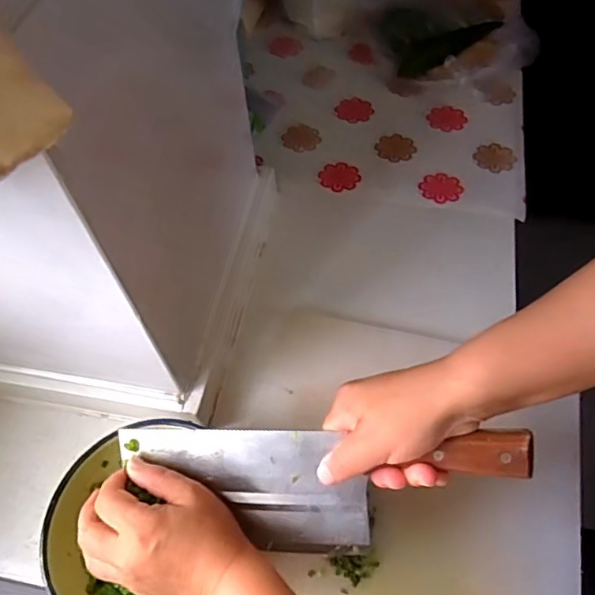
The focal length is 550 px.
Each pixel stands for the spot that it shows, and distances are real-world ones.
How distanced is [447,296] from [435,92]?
0.322 m

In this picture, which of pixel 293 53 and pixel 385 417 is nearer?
pixel 385 417

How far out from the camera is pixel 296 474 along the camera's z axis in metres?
0.392

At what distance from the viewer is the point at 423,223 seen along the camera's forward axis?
0.687 meters

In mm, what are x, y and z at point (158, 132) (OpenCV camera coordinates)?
(-204, -241, 805)

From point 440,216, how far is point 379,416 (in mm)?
413

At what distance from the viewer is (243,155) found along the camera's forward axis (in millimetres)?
693

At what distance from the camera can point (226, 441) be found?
15.70 inches

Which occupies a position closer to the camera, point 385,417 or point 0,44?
point 0,44

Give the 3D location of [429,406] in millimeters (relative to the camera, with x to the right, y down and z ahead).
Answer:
(80, 66, 333)

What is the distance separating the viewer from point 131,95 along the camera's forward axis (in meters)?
0.774

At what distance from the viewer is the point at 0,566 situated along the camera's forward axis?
49.8 centimetres

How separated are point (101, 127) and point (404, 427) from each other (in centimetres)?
64.3

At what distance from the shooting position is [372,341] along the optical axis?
23.35 inches

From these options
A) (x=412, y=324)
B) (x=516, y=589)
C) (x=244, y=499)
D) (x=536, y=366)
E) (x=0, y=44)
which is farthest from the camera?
(x=412, y=324)

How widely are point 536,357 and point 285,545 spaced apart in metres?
0.220

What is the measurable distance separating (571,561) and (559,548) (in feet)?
0.044

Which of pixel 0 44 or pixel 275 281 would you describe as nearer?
pixel 0 44

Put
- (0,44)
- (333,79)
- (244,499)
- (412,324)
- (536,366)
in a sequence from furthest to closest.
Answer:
(333,79) > (412,324) > (244,499) > (536,366) > (0,44)

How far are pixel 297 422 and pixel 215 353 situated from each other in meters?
0.120

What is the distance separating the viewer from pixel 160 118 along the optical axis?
2.619ft

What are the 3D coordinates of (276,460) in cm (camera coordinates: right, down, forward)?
(-1.5, 11.7, 39.4)

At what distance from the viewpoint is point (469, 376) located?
331 mm
